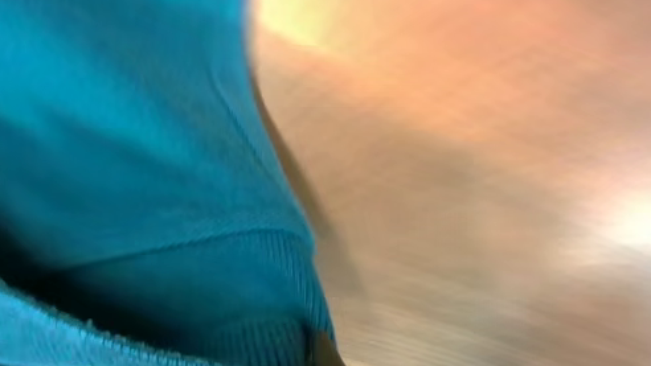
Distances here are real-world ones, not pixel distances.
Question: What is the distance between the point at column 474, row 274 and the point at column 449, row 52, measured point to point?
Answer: Roughly 10.9 cm

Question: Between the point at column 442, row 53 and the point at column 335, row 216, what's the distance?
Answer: Roughly 9.1 cm

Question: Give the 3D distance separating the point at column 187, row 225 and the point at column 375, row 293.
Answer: Roughly 9.5 cm

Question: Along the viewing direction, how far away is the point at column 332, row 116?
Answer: Roughly 19.9 cm

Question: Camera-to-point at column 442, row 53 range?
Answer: Roughly 20.5 cm

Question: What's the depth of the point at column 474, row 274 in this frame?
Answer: Roughly 21.8 cm

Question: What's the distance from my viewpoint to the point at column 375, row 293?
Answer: Roughly 21.0 cm

